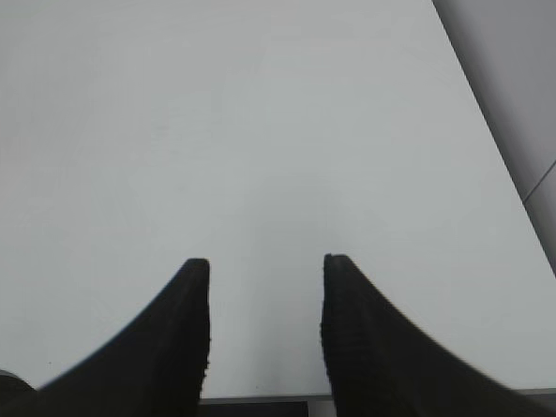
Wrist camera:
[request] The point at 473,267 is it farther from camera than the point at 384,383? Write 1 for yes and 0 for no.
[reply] 1
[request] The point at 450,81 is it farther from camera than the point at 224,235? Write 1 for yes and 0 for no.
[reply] 1
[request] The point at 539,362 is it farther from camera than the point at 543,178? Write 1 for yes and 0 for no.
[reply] 0
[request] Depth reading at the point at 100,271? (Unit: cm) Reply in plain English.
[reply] Close to 35 cm.
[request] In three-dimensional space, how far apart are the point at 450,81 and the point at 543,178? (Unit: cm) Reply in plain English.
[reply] Looks like 13 cm.
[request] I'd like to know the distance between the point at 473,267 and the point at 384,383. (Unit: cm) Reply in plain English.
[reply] Close to 31 cm.
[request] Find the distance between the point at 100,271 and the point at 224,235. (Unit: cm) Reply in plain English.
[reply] Looks like 10 cm.
